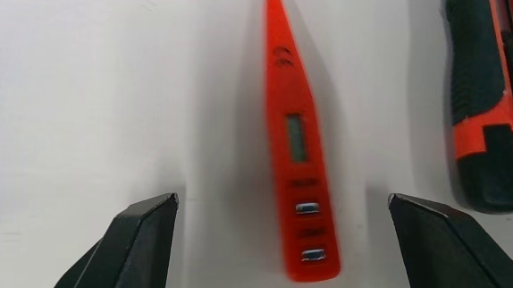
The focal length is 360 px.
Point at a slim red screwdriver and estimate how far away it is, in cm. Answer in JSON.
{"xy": [299, 177], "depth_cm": 10.0}
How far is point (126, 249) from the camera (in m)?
0.067
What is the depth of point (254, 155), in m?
0.109
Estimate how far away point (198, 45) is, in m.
0.114
